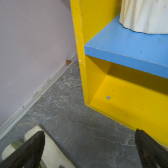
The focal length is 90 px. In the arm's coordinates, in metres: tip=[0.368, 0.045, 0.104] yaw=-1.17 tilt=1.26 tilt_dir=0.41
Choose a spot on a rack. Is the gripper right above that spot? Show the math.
Rack: at (156, 116)
Spot straight below the gripper: (89, 155)
Offset right in the image ~ 0.135 m
Offset up in the image ~ 0.057 m
Image right, in the arm's axes = (cos(yaw), sin(yaw)) = (cos(-1.17), sin(-1.17)) = (0.390, -0.921)
Image up, in the arm's axes = (-sin(yaw), cos(yaw)) = (0.921, 0.390)
Move = offset right * image right + offset up * image up = 0.135 * (0.390, -0.921) + 0.057 * (0.921, 0.390) = (0.105, -0.102) m
Goal = tip + move = (0.368, 0.045) + (0.105, -0.102) = (0.473, -0.057) m
Distance to move = sqrt(0.105**2 + (-0.102)**2) = 0.146 m
Lined up (within 0.02 m)? 0.146 >= 0.02, so no
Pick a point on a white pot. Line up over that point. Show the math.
White pot: at (156, 17)
Spot straight below the gripper: (89, 155)
Offset right in the image ~ 0.085 m
Offset up in the image ~ 0.102 m
Image right, in the arm's axes = (cos(yaw), sin(yaw)) = (cos(-1.17), sin(-1.17)) = (0.390, -0.921)
Image up, in the arm's axes = (-sin(yaw), cos(yaw)) = (0.921, 0.390)
Move = offset right * image right + offset up * image up = 0.085 * (0.390, -0.921) + 0.102 * (0.921, 0.390) = (0.127, -0.039) m
Goal = tip + move = (0.368, 0.045) + (0.127, -0.039) = (0.495, 0.006) m
Distance to move = sqrt(0.127**2 + (-0.039)**2) = 0.133 m
Already lined up (within 0.02 m)? 0.133 >= 0.02, so no
